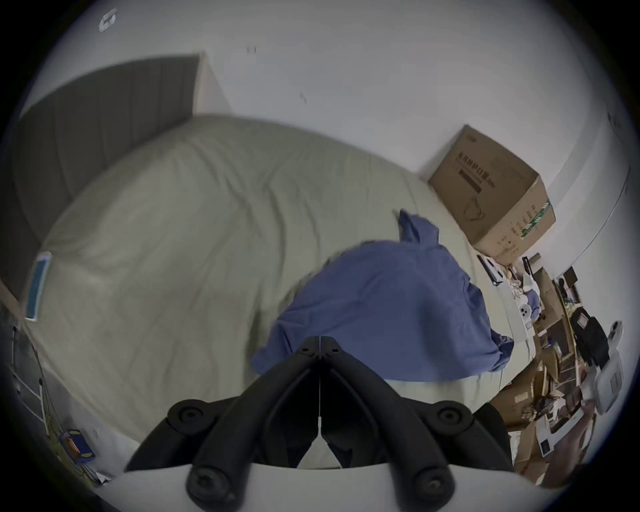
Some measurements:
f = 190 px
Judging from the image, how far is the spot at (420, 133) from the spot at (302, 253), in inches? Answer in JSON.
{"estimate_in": 42.3}
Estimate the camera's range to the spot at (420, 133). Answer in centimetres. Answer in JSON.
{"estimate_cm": 85.1}
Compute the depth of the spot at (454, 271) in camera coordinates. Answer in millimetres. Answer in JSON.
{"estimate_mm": 460}
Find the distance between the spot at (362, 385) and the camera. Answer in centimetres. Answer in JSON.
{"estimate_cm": 6.2}
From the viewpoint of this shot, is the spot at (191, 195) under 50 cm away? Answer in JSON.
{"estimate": true}
